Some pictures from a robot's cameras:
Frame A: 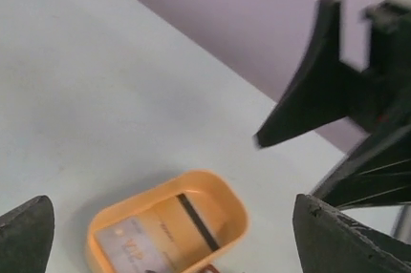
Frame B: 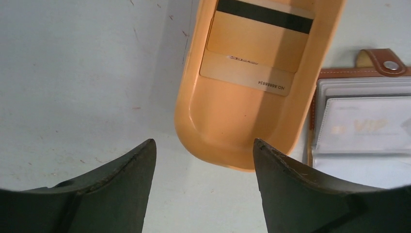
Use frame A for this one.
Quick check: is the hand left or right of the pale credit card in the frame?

right

